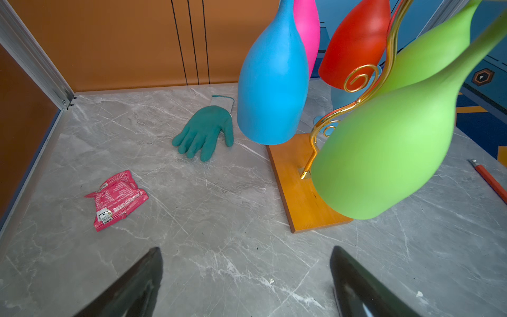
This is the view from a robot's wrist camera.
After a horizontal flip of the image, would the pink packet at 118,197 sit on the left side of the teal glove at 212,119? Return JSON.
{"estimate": "no"}
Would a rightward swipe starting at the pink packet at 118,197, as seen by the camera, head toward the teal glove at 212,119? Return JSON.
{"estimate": "yes"}
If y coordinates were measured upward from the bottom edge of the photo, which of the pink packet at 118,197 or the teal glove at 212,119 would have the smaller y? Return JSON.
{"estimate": "the pink packet"}
